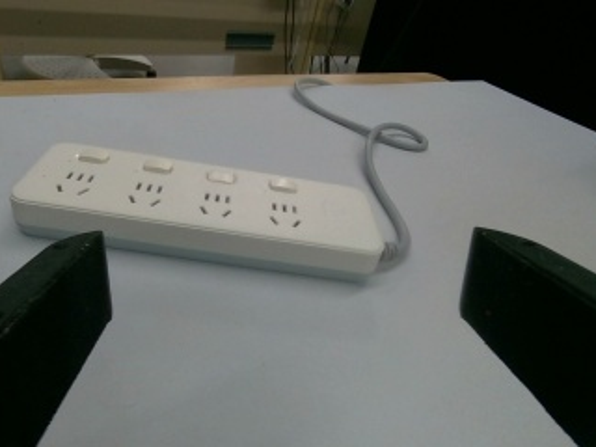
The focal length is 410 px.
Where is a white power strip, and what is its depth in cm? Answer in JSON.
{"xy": [196, 211], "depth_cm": 23.7}
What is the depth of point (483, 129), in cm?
50.7
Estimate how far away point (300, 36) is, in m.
1.676
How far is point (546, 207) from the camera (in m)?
0.368
